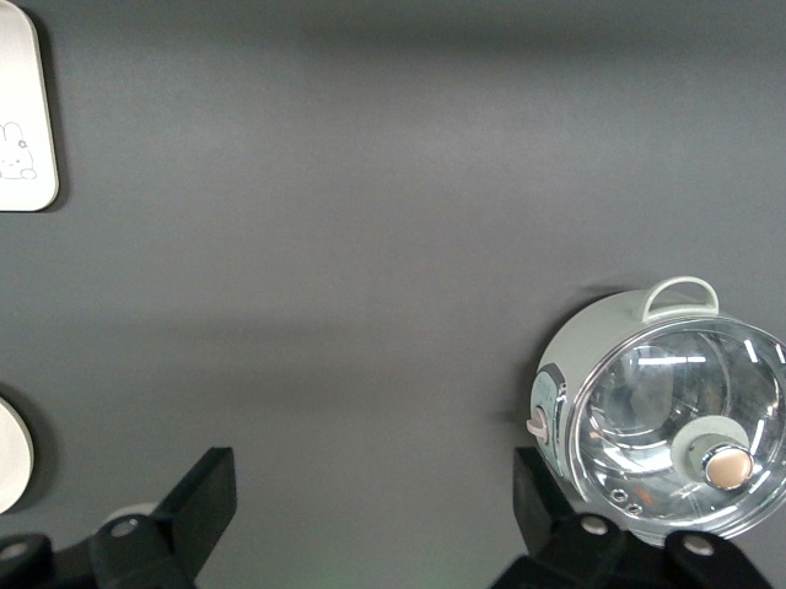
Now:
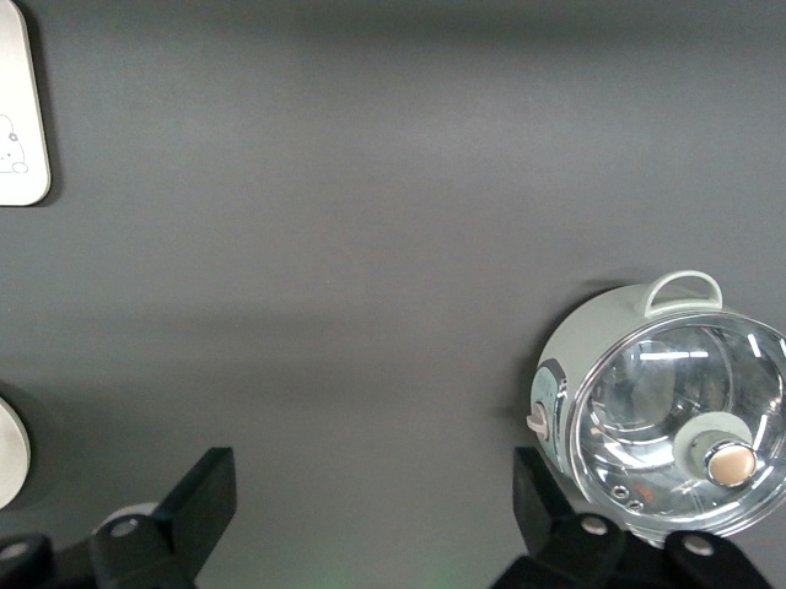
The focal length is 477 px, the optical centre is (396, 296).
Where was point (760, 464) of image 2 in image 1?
[758, 468]
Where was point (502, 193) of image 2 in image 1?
[502, 200]
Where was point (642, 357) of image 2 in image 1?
[641, 362]
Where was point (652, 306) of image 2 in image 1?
[650, 311]
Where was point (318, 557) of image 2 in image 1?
[319, 562]
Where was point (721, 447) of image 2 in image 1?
[718, 450]
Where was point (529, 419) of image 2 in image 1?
[529, 423]
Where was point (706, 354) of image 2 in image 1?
[704, 358]
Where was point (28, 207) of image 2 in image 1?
[35, 213]
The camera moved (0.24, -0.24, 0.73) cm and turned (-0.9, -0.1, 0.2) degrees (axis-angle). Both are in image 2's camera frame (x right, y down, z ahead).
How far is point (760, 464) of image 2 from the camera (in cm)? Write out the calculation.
Match in image 1: (758, 468)
Lens distortion: small
With the camera's turn undone = (758, 468) rotated by (0.9, 0.1, -0.2) degrees = (758, 459)
Parallax in y = 459 − 464 = -5 px, too small to triangulate
Depth by eye ≈ 45.7 cm
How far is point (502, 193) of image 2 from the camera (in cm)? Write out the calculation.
Match in image 1: (502, 200)
Lens distortion: small
With the camera's turn undone = (502, 200) rotated by (0.9, 0.1, -0.2) degrees = (503, 192)
Parallax in x = 503 − 502 = 1 px, too small to triangulate
Depth by eye ≈ 53.4 cm
